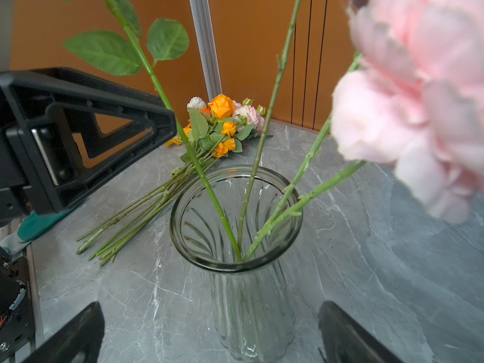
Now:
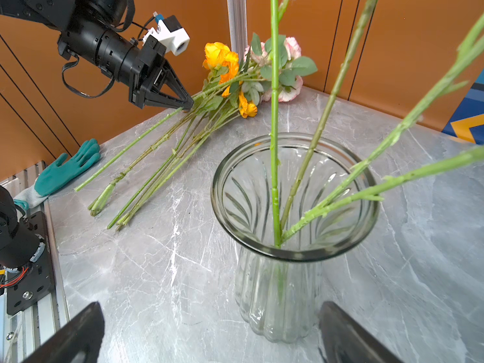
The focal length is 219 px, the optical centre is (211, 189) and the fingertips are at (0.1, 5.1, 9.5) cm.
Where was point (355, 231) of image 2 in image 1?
[283, 242]
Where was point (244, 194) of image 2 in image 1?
[204, 221]
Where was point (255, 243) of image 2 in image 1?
[206, 261]
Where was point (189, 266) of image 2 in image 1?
[171, 298]
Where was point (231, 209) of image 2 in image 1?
[189, 235]
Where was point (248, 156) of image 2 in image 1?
[204, 188]
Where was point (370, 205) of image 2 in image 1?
[296, 219]
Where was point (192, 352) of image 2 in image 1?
out of view
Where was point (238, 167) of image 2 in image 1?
[196, 197]
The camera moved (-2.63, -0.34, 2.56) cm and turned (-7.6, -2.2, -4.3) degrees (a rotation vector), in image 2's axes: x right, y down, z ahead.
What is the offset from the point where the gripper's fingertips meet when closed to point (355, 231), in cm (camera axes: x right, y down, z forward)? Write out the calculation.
In image 1: (283, 242)
Lens distortion: small
Corrected for the turn = (283, 242) rotated by (7.6, 2.2, 4.3) degrees = (287, 218)
Parallax in x = 287 - 355 = -68 px
Pixels from centre = 287 - 211 = 76 px
Depth = (focal length * move right - pixels from centre * move ahead) / parallax = (219 * (-2.63) - 76 * 2.56) / (-68) = (-575.97 - 194.56) / (-68) = -770.53 / (-68) = 11.3 cm
Right of the camera = (x - centre x) * depth / focal length = (355 - 211) * 11.3 / 219 = 7.4 cm
Down from the camera = (y - centre y) * depth / focal length = (231 - 189) * 11.3 / 219 = 2.2 cm
From the fingertips = (right, down, depth) - fingertips = (7.4, 2.2, 11.3) - (0.1, 5.1, 9.5) = (7.3, -2.9, 1.8) cm
Between the fingers? no
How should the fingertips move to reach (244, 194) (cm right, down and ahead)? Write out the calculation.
In image 1: (204, 221)
Lens distortion: small
Corrected for the turn = (204, 221) rotated by (7.6, 2.2, 4.3) degrees = (211, 191)
Parallax in x = 211 - 244 = -33 px
Pixels from centre = 211 - 211 = 0 px
Depth = (focal length * move right - pixels from centre * move ahead) / parallax = (219 * (-2.63) - 0 * 2.56) / (-33) = (-575.97 - 0) / (-33) = -575.97 / (-33) = 17.5 cm
Right of the camera = (x - centre x) * depth / focal length = (244 - 211) * 17.5 / 219 = 2.6 cm
Down from the camera = (y - centre y) * depth / focal length = (194 - 189) * 17.5 / 219 = 0.4 cm
From the fingertips = (right, down, depth) - fingertips = (2.6, 0.4, 17.5) - (0.1, 5.1, 9.5) = (2.5, -4.7, 8.0) cm
Between the fingers? no
